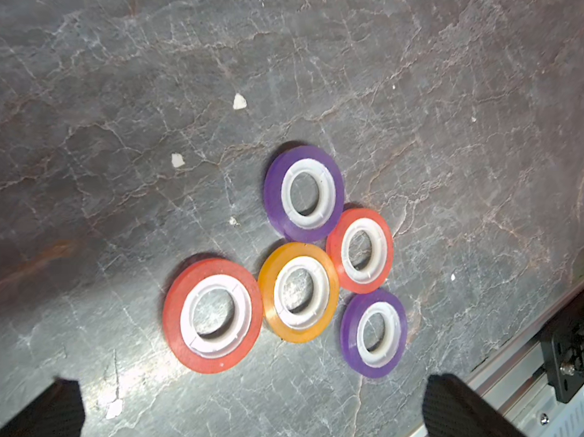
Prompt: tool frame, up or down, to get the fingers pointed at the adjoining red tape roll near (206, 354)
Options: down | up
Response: down

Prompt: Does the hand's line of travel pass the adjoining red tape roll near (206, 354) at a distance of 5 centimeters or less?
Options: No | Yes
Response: No

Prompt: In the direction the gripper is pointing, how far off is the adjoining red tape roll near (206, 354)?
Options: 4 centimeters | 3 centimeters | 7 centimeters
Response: 7 centimeters

